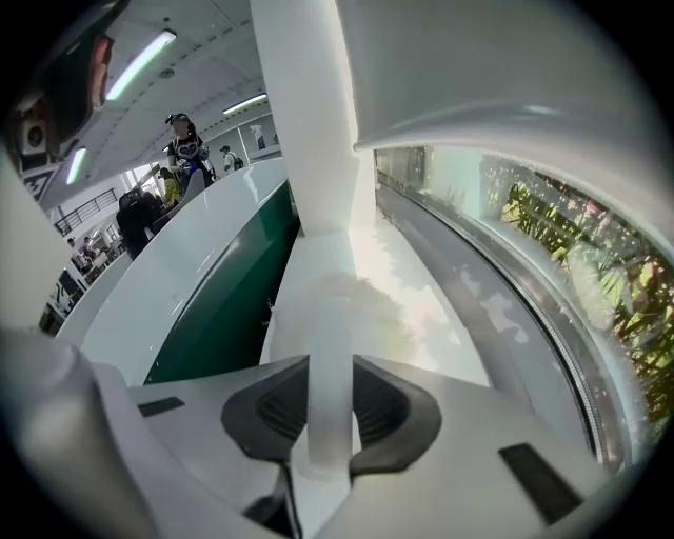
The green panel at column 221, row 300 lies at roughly 21.9 cm from the camera.
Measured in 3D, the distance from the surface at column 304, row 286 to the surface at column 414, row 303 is 18.6 cm.
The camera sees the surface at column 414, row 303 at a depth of 22.9 cm.
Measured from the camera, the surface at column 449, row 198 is 35.5 cm away.
